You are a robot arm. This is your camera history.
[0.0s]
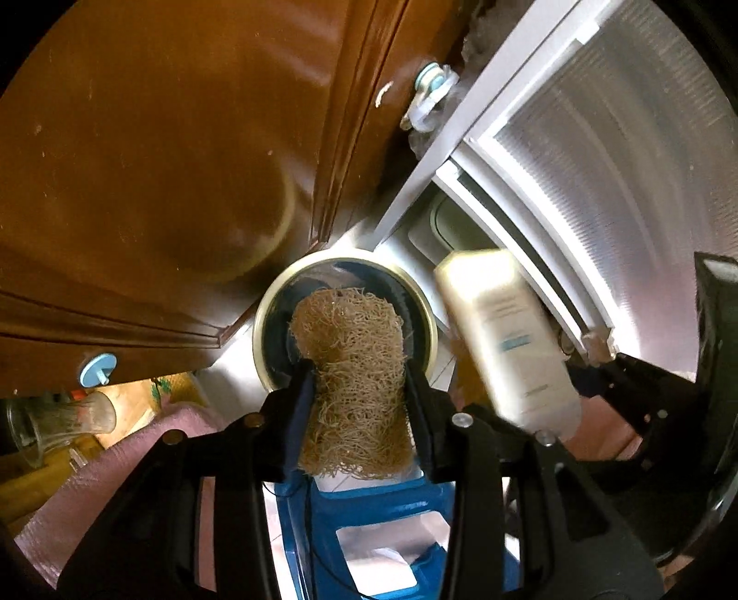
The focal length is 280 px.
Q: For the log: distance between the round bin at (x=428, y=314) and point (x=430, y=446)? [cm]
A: ~34.0 centimetres
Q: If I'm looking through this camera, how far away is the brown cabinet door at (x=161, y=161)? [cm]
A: ~9.5 centimetres
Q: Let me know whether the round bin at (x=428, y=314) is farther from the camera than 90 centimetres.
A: no
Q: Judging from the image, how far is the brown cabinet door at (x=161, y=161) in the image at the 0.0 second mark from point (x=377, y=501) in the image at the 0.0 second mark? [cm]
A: ~55.2 centimetres
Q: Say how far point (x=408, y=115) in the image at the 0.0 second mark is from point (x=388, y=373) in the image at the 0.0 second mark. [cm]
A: ~25.5 centimetres
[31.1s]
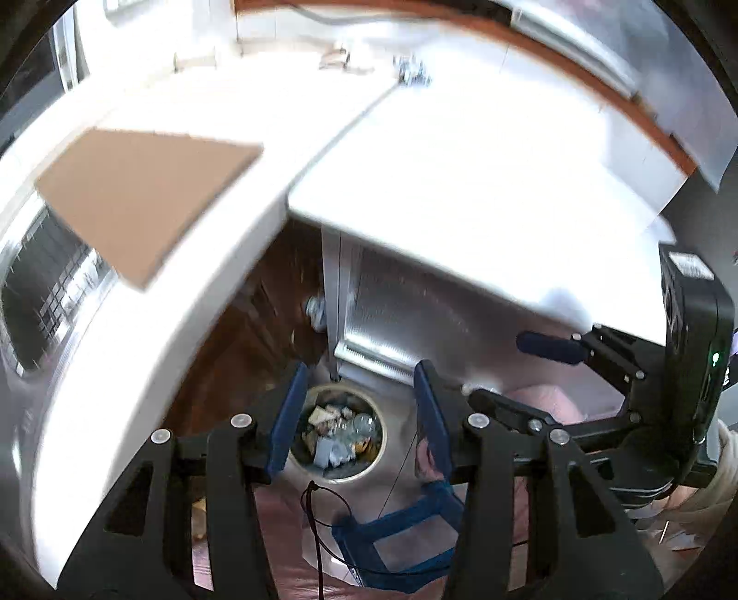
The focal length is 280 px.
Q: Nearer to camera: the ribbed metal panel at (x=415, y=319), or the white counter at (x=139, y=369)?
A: the white counter
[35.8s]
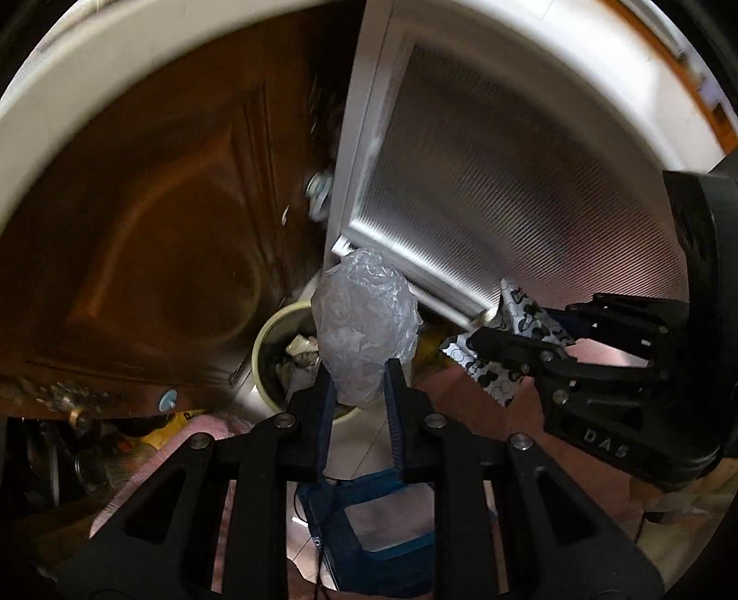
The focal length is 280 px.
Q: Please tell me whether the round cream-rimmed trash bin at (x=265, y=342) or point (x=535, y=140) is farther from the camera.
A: the round cream-rimmed trash bin at (x=265, y=342)
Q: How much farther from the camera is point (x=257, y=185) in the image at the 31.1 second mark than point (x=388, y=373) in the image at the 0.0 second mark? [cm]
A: 9.0 centimetres
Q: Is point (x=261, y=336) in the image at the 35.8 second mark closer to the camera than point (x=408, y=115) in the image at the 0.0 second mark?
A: no
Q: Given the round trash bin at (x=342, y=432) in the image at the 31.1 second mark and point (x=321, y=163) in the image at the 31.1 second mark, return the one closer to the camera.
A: point (x=321, y=163) in the image at the 31.1 second mark
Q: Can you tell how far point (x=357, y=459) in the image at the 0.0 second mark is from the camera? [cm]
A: ~10.4 centimetres
